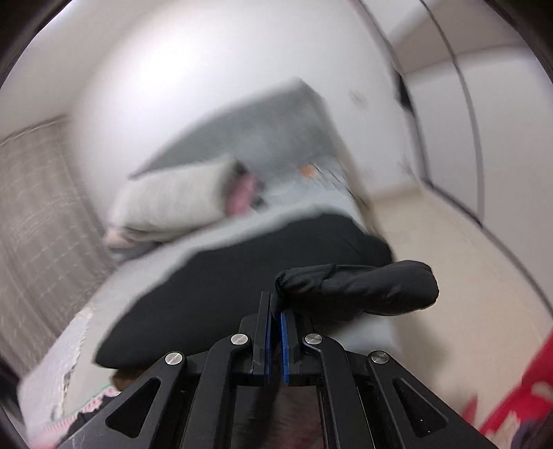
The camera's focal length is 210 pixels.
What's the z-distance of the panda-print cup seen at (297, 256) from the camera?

This image doesn't seem to have a panda-print cup in it.

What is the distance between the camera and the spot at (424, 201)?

1169 mm

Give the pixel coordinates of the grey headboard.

(263, 128)

